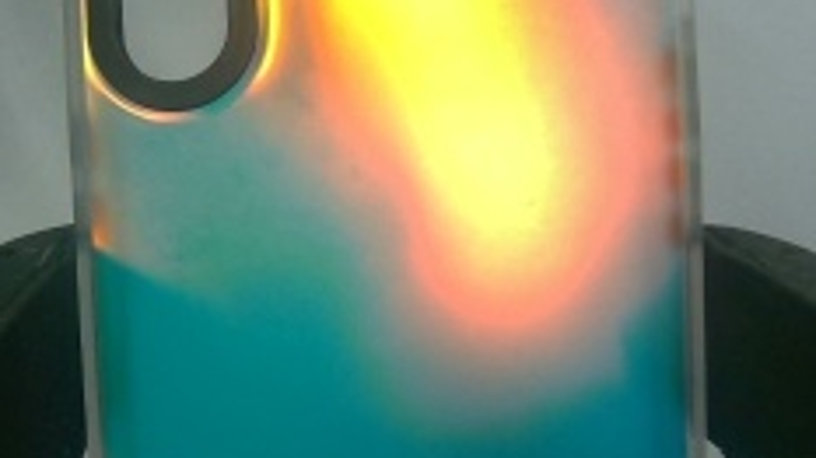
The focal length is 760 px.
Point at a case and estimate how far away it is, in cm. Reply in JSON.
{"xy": [383, 393], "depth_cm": 8.1}
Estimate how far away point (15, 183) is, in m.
0.21
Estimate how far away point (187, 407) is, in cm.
8.1
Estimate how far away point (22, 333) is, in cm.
7.2
